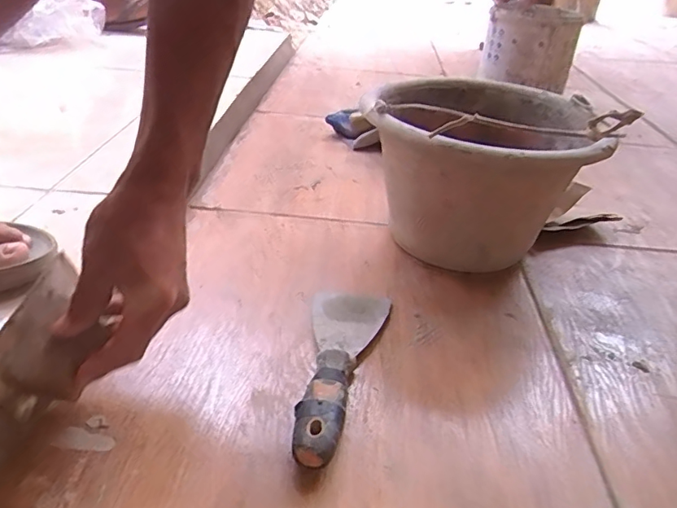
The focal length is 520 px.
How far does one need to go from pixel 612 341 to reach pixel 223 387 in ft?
1.126

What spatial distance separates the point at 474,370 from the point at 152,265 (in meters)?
0.273

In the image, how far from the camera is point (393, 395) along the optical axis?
0.409 meters

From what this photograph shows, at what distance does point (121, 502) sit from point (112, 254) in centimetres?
15.3

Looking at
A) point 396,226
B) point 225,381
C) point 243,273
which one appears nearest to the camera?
point 225,381

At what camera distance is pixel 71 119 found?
3.626 feet

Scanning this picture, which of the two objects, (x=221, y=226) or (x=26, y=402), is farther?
(x=221, y=226)

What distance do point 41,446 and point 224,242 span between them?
0.925 feet

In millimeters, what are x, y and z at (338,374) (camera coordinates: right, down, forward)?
(0, 91, 394)

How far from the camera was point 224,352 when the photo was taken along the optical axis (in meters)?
0.438

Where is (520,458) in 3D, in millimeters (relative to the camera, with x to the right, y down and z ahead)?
(127, 143, 365)

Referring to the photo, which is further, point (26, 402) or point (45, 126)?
point (45, 126)

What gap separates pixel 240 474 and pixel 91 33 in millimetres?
1064

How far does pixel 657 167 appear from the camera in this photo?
33.06 inches

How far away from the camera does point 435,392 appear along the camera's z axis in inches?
16.32

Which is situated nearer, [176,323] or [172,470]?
[172,470]

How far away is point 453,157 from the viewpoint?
45.0cm

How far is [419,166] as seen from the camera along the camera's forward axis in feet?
1.601

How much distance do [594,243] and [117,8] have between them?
1.157 m

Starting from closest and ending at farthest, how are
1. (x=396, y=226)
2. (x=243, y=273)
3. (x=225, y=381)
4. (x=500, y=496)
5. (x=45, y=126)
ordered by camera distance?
1. (x=500, y=496)
2. (x=225, y=381)
3. (x=243, y=273)
4. (x=396, y=226)
5. (x=45, y=126)

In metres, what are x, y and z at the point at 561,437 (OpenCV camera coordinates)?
(0.164, 0.135, 0.383)

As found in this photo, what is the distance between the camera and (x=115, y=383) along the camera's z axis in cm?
39.6

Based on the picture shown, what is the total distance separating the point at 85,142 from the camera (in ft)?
3.648
